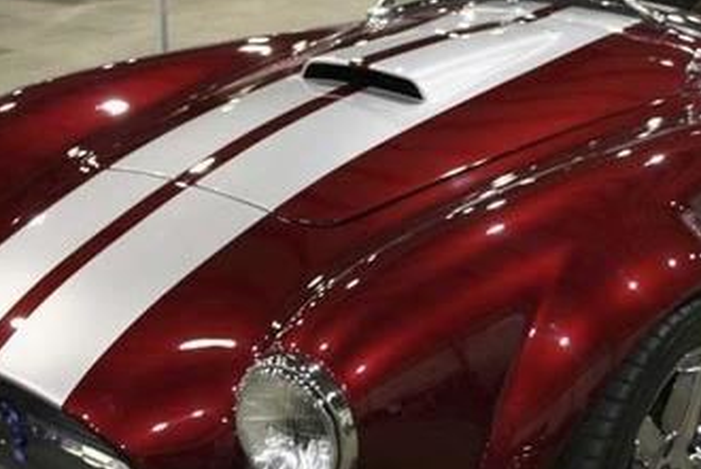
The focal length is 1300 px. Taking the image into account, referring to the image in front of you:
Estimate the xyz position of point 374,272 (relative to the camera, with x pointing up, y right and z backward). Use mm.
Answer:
(-59, 38, -1996)

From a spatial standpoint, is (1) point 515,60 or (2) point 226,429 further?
(1) point 515,60

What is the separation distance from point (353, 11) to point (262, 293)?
702 centimetres

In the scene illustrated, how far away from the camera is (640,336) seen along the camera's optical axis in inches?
78.4

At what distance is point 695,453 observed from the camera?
2305 millimetres

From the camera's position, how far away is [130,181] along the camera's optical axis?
250cm

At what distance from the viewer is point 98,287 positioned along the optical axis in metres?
2.18

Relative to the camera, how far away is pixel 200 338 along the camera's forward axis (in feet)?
6.64

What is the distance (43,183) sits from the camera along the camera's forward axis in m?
2.57

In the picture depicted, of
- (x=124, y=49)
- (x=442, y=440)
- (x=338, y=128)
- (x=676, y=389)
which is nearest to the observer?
(x=442, y=440)

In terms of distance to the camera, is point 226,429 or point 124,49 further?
point 124,49

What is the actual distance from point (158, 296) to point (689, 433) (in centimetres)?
96

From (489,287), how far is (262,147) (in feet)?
2.47

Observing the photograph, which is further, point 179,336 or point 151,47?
point 151,47

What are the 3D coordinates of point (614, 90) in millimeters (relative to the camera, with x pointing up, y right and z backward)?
(304, 557, -2717)

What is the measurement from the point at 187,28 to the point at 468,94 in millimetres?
5837

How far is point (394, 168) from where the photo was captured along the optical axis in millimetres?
2406

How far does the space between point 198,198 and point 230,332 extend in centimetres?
44

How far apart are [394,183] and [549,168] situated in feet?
0.92

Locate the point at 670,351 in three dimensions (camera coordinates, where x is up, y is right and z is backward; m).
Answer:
(-0.18, 0.51, -2.04)

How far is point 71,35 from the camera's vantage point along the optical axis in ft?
26.4

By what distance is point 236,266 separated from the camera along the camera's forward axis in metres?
2.15

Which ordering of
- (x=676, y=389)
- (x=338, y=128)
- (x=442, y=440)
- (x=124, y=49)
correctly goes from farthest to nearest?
(x=124, y=49), (x=338, y=128), (x=676, y=389), (x=442, y=440)
